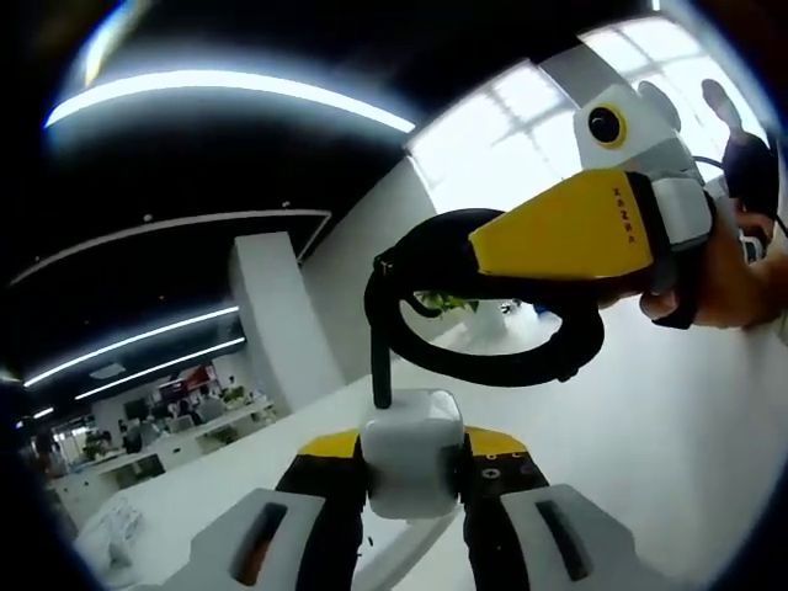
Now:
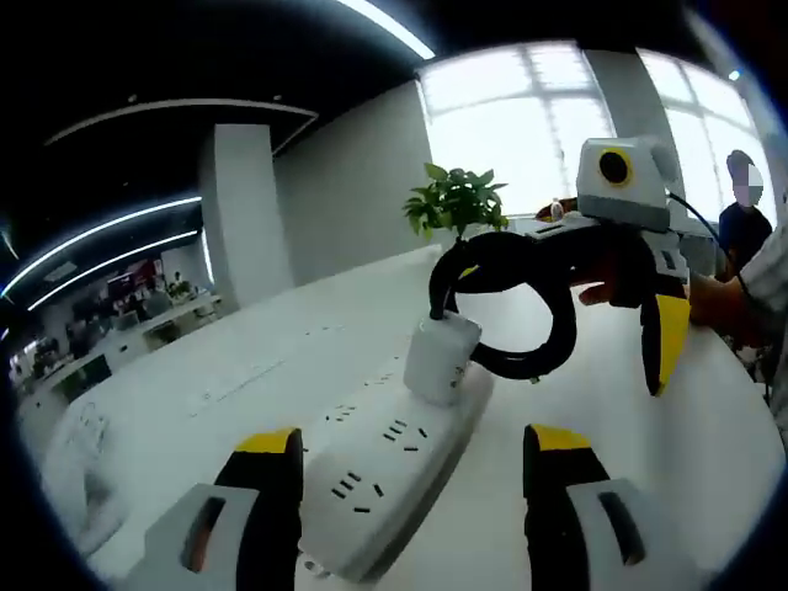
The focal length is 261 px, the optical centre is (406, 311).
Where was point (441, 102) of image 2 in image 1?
[437, 172]
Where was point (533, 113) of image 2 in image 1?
[523, 148]
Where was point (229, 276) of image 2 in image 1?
[277, 381]
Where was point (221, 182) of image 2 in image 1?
[251, 290]
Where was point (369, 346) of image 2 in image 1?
hidden
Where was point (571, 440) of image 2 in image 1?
on the gripper
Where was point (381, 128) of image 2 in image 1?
[391, 213]
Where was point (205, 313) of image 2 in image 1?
[261, 417]
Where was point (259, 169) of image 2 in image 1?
[286, 275]
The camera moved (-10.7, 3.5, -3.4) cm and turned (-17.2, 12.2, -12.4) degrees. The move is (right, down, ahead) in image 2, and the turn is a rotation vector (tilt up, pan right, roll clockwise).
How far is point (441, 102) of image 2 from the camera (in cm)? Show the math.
Same point in image 1: (437, 172)
Lens distortion: too large to triangulate
Depth by eye: about 189.0 cm
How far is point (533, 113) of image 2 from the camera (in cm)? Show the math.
Same point in image 1: (523, 148)
Lens distortion: too large to triangulate
Depth by eye: about 155.6 cm
